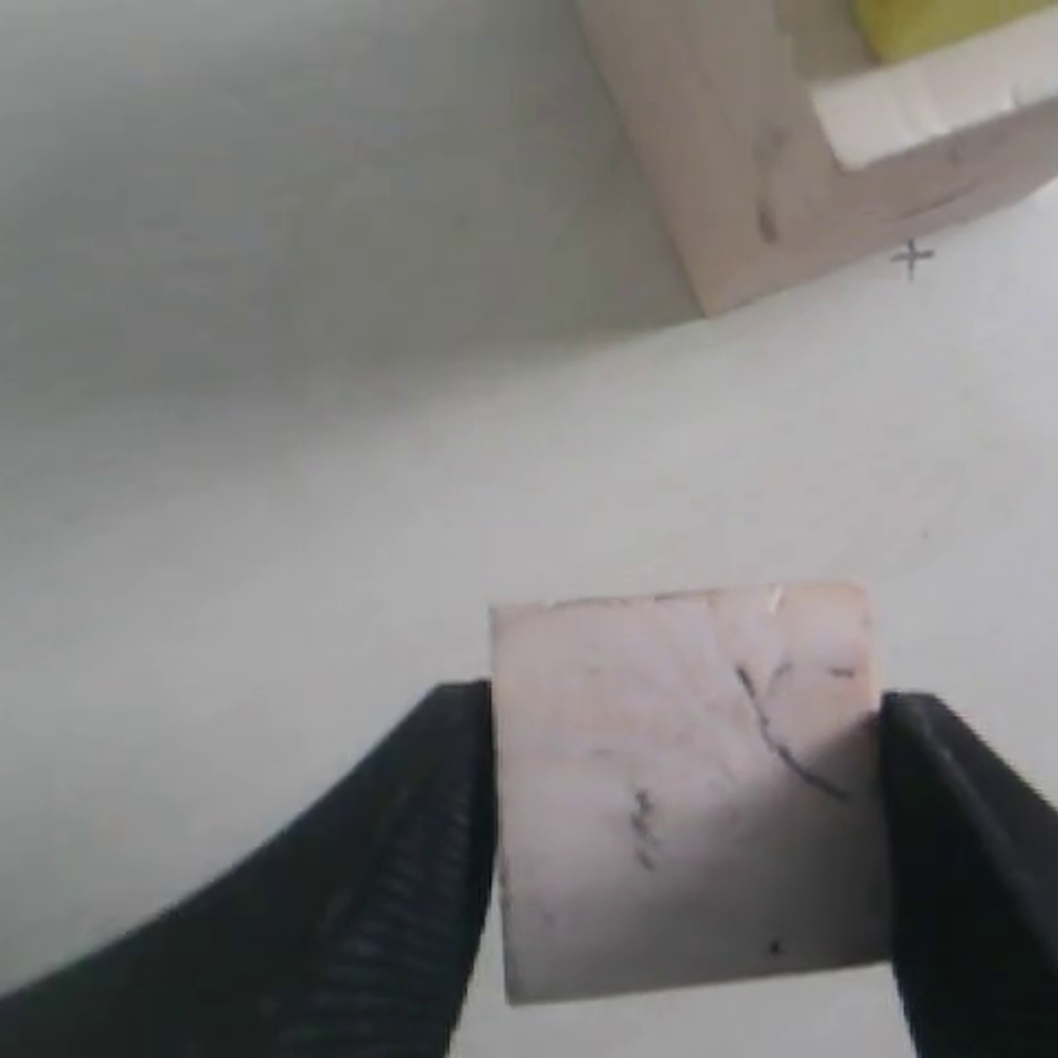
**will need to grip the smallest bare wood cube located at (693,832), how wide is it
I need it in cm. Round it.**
4 cm.

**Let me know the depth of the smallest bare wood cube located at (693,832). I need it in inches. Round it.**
4 in.

